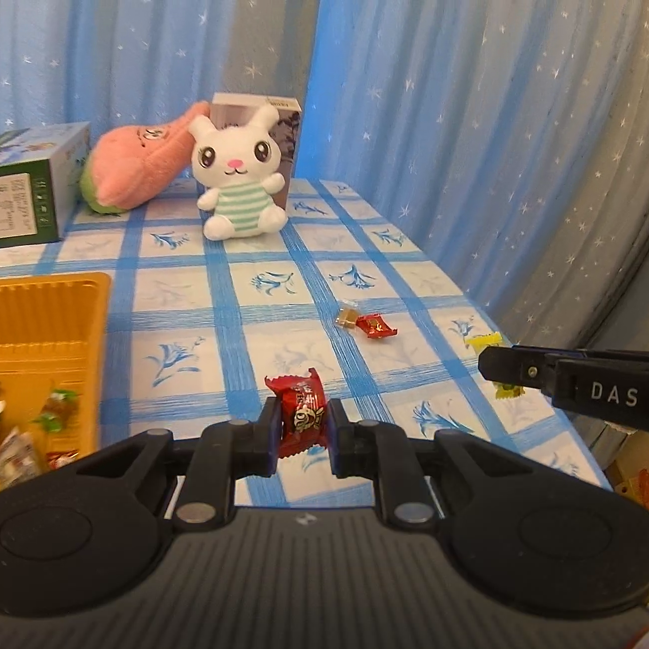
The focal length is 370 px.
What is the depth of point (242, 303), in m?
0.416
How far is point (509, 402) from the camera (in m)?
0.369
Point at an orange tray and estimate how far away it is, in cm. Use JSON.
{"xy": [34, 332], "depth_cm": 30.4}
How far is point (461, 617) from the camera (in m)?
0.035
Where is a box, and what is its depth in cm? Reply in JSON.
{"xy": [14, 192], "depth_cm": 37.2}
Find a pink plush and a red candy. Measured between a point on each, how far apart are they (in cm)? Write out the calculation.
Pink plush: at (134, 163), depth ~ 47.2 cm
Red candy: at (303, 397), depth ~ 14.9 cm
Offset in the image plane ~ 35.8 cm
Depth offset = 47.2 - 14.9 = 32.3 cm
Distance = sqrt(offset in the image plane**2 + depth offset**2) = sqrt(35.8**2 + 32.3**2) = 48.2 cm
